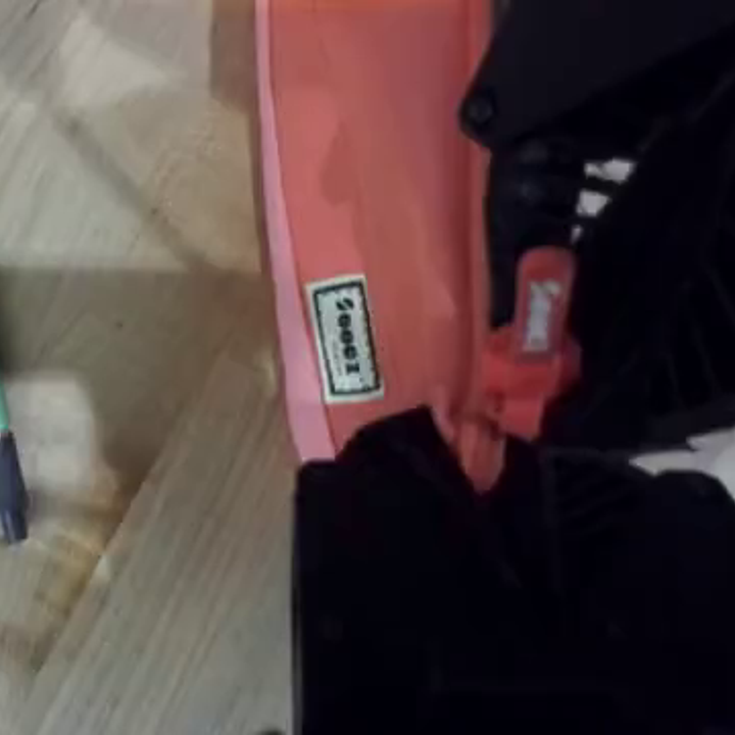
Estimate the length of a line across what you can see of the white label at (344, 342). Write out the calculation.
Real size ≈ 3.7 cm
Edges: (333, 278), (355, 400)
Apparent size = sqrt((355 - 333)^2 + (400 - 278)^2) = 124 px
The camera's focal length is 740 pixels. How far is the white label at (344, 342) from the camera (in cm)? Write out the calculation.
Distance = focal length * real size / apparent size = 740 * 3.7 / 124 = 22.1 cm
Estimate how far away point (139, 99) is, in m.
0.240
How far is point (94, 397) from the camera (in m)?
0.235
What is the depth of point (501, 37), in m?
0.132
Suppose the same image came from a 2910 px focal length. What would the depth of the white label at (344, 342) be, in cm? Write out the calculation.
Distance = focal length * real size / apparent size = 2910 * 3.7 / 124 = 86.8 cm
